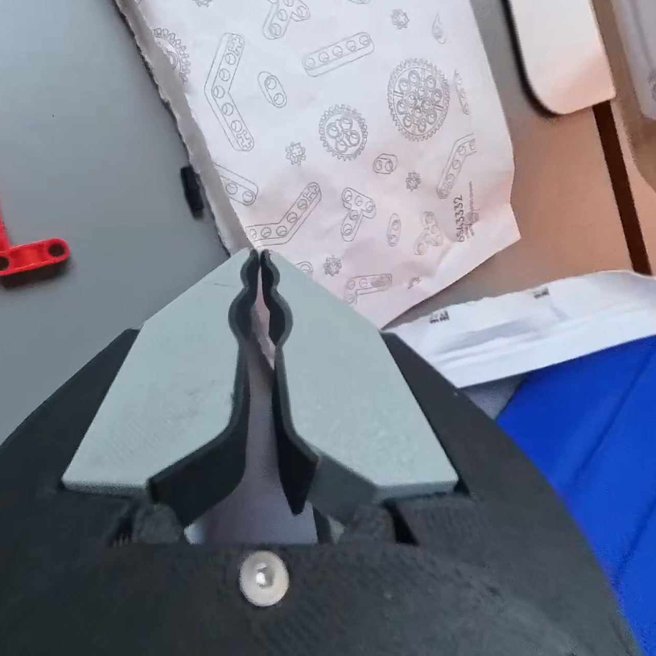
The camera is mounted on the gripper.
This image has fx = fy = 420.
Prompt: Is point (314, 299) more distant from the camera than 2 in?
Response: yes

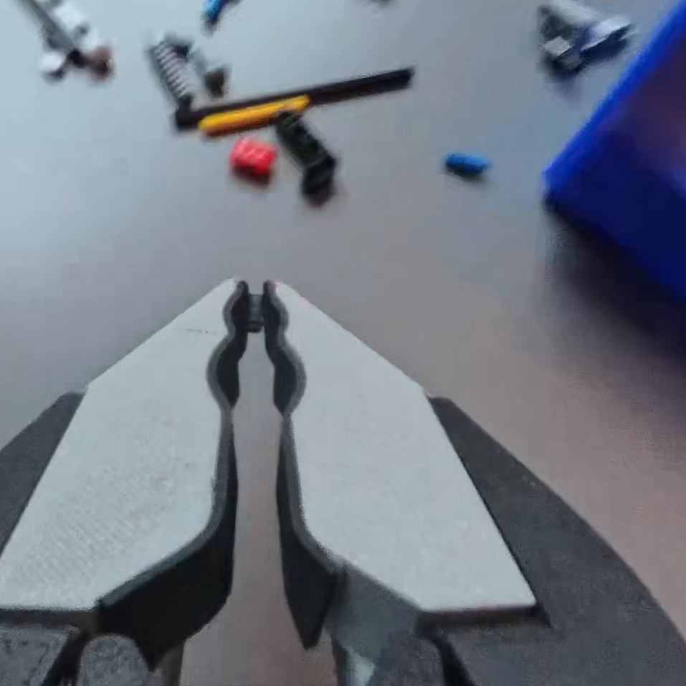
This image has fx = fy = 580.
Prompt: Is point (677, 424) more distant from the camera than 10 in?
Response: no

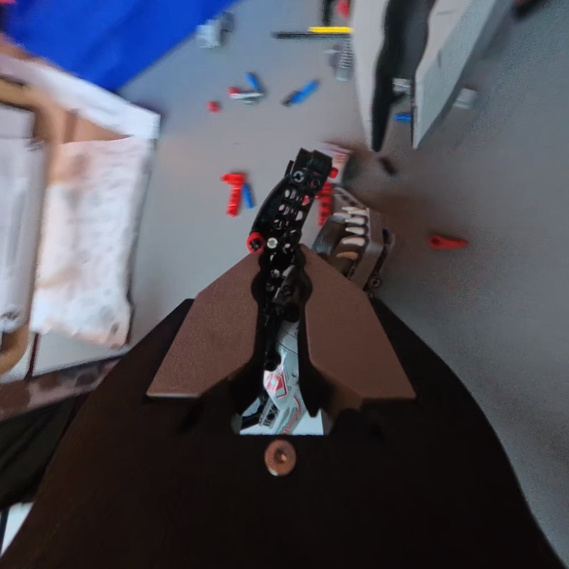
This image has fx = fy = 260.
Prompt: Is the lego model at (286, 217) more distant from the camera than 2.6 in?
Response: yes

